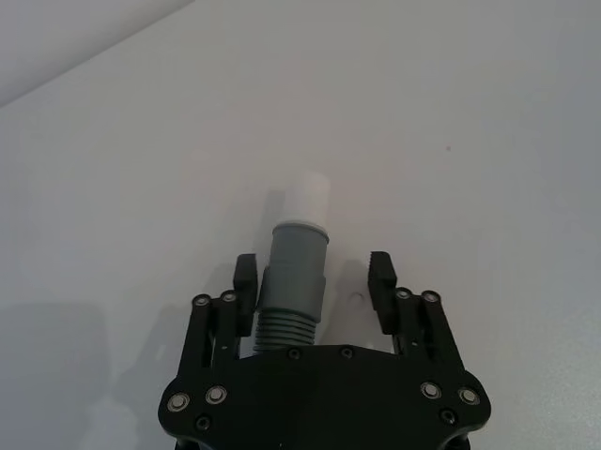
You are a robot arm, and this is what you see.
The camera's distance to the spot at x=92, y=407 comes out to 148 millimeters.
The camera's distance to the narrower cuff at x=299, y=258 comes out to 153 millimeters.
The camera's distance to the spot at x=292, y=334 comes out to 145 millimeters.
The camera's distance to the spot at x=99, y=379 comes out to 152 millimeters.
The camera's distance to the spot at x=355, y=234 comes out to 168 millimeters.
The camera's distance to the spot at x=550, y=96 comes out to 194 millimeters.
